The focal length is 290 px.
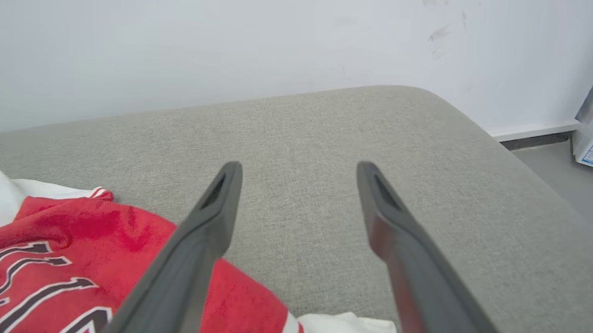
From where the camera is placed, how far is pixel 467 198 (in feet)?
0.894

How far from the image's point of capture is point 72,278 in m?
0.163

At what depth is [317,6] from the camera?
0.525 m

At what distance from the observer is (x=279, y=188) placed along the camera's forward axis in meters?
0.283

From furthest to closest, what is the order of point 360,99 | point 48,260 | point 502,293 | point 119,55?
point 119,55
point 360,99
point 502,293
point 48,260

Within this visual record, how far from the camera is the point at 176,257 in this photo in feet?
0.229

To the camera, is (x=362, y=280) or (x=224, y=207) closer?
(x=224, y=207)

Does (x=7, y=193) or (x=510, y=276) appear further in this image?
(x=7, y=193)

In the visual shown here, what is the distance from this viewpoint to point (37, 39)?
1.596 feet

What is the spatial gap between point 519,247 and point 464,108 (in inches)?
22.53

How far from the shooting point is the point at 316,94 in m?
0.458

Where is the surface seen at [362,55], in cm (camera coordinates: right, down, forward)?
(13.7, -22.9, 59.6)

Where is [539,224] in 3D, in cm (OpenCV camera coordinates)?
(21.1, 5.0, 25.1)

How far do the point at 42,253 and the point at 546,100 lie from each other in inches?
39.51

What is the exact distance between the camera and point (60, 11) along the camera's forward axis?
1.531ft

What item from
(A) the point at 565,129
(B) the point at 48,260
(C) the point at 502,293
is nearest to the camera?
(B) the point at 48,260

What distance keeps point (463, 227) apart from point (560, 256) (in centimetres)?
7.3

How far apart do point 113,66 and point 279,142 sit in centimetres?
41.0

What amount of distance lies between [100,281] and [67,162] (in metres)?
0.231

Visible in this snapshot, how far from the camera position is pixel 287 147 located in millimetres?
334

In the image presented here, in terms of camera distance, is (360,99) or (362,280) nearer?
(362,280)

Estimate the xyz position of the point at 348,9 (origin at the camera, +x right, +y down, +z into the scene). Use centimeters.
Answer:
(9.8, -29.6, 53.6)

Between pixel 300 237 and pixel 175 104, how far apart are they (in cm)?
47.5
